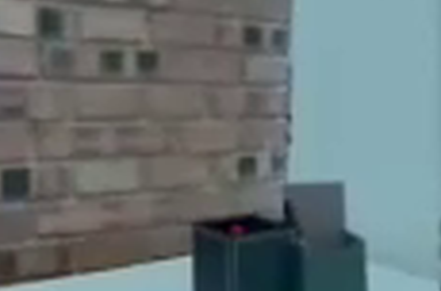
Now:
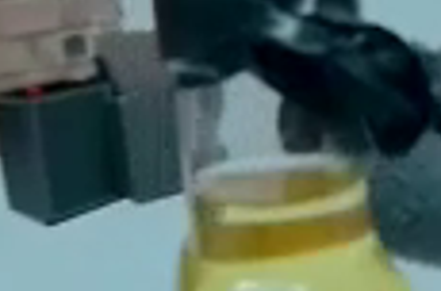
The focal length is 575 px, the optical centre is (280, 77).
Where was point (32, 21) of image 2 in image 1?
[214, 141]
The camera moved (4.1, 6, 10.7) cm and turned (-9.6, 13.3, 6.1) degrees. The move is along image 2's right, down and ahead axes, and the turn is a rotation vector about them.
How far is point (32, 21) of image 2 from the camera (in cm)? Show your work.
Match in image 1: (214, 141)
Lens distortion: too large to triangulate
Depth ≈ 83.6 cm
